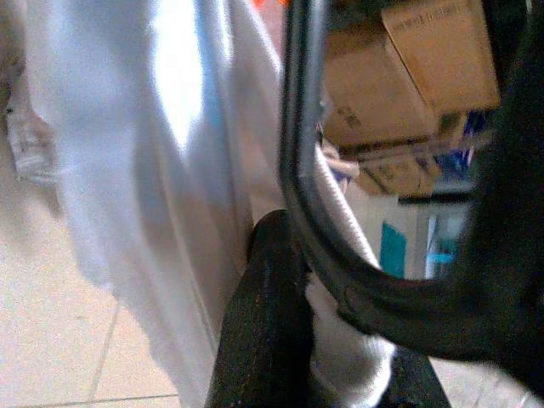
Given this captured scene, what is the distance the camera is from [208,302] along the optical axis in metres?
0.080

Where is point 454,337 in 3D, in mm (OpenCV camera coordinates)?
(25, 18, 46)

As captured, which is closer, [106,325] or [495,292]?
[495,292]

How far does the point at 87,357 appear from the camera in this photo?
68.9cm

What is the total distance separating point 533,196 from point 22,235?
0.753 meters

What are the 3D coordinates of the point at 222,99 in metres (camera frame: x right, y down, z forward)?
(-0.012, -0.025, 0.085)

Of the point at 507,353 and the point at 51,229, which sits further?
the point at 51,229

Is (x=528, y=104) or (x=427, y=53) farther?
(x=427, y=53)

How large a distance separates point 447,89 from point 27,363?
121.8cm

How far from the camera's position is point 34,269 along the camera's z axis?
2.061ft

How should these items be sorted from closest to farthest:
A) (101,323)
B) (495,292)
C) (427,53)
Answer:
(495,292) → (101,323) → (427,53)

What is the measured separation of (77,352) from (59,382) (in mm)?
55

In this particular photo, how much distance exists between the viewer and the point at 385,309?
5.3cm

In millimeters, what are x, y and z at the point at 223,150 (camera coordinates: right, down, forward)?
(-12, -13, 85)

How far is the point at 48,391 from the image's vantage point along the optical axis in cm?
63.6

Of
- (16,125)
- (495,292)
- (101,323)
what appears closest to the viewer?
(495,292)

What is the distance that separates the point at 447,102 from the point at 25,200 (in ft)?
3.761

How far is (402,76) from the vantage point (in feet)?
3.090

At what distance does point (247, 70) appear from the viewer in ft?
0.271

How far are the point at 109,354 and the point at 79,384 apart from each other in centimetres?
6.9

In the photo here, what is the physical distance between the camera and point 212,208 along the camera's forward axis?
83mm

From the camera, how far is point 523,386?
0.137ft

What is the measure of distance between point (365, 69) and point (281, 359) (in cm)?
100.8
